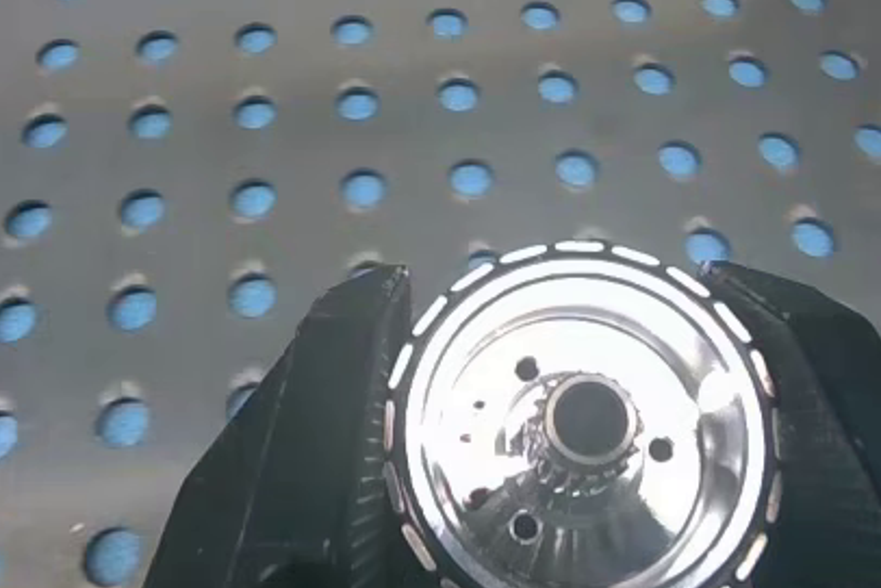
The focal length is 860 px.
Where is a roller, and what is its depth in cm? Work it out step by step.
Pixel: (582, 443)
Opposite edges: (392, 449), (772, 442)
Size in the image = √((772 - 392)² + (449 - 442)²) = 380 px
Real size ≈ 3.7 cm
Distance = focal length × real size / size in the image = 860 × 3.7 / 380 = 8.4 cm
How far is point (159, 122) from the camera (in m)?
0.144
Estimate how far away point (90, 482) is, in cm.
11.3
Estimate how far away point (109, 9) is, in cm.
16.0
